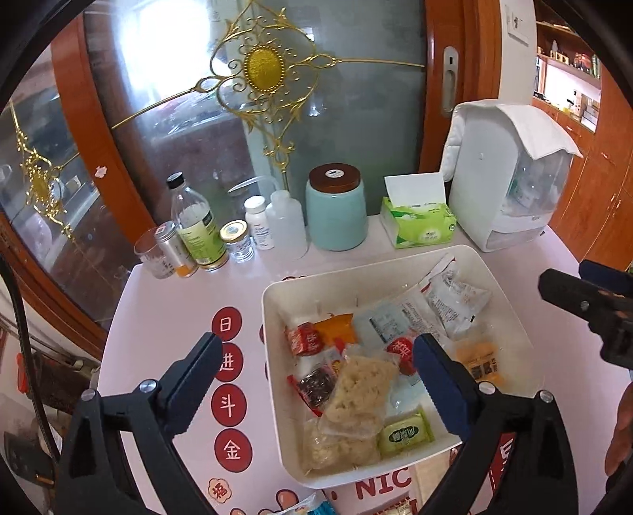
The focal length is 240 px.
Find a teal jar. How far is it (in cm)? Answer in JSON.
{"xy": [336, 210], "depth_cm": 38.1}
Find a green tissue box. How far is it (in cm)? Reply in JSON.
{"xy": [419, 226], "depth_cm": 39.9}
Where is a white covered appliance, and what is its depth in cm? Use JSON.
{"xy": [510, 174], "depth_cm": 26.6}
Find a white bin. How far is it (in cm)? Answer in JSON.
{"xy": [273, 309], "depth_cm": 31.5}
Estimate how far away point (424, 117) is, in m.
0.382
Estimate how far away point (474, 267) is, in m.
0.306
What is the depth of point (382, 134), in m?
0.416
